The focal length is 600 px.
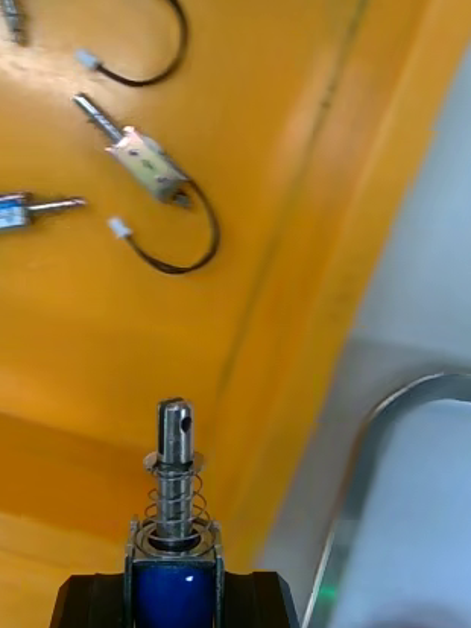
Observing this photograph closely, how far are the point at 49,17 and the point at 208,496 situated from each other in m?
0.20

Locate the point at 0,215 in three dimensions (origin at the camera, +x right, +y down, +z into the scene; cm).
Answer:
(-9.3, -3.9, 23.0)

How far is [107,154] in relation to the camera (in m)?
0.24

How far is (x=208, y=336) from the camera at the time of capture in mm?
268

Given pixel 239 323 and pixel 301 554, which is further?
pixel 301 554

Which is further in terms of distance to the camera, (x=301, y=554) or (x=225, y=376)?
(x=301, y=554)

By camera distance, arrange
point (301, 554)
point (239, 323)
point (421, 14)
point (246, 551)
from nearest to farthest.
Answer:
point (421, 14), point (246, 551), point (239, 323), point (301, 554)

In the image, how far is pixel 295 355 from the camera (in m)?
0.20

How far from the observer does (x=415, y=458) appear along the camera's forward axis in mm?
290

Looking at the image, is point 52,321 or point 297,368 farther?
point 52,321

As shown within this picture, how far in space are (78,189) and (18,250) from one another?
3.7cm

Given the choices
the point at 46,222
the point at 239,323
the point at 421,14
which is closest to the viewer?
the point at 421,14

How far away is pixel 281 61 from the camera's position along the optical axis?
0.786 feet

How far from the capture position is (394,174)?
0.633 feet

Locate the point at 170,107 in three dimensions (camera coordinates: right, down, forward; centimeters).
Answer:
(-2.6, -8.4, 24.0)

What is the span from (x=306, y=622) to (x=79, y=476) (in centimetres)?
12.6

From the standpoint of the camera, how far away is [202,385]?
27.4 cm

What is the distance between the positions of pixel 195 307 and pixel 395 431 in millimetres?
110

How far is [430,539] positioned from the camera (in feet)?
0.99

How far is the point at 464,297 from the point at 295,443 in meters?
0.12

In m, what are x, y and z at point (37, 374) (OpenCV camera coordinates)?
(-0.090, 0.028, 0.265)

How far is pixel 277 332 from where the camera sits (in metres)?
0.23

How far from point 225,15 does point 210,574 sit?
21.0 centimetres
